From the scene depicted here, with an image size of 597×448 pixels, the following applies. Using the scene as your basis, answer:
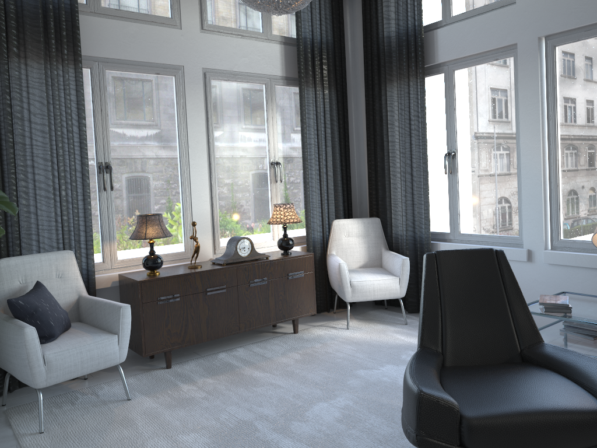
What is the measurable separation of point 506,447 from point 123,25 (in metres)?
3.40

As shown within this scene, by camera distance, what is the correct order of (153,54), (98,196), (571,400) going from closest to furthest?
(571,400) < (98,196) < (153,54)

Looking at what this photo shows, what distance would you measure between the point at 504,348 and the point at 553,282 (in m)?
1.58

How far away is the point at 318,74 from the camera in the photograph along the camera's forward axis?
4508 millimetres

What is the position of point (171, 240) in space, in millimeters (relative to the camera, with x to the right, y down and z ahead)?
(-953, 275, 3867)

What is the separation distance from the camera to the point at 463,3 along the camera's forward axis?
4.08 metres

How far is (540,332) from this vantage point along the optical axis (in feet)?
9.75

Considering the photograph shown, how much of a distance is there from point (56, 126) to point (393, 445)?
2.63 meters

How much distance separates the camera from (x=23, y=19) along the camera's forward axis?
3.12m

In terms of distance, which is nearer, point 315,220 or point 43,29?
point 43,29

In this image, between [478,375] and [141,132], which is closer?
[478,375]

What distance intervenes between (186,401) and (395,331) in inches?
68.5

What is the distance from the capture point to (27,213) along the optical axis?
315 centimetres

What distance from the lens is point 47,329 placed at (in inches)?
107

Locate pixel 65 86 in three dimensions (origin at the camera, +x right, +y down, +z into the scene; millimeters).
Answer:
(-1473, -738, 3268)

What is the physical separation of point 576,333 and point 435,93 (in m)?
2.25

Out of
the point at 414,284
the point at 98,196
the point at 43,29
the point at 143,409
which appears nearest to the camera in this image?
the point at 143,409

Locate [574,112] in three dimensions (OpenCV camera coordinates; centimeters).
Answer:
(185, -61, 346)

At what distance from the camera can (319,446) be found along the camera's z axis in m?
2.27

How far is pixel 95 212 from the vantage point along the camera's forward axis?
353 centimetres

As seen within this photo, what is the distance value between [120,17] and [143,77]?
42 centimetres

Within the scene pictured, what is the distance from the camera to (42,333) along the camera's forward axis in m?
2.71

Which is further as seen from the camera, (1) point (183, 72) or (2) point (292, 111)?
(2) point (292, 111)
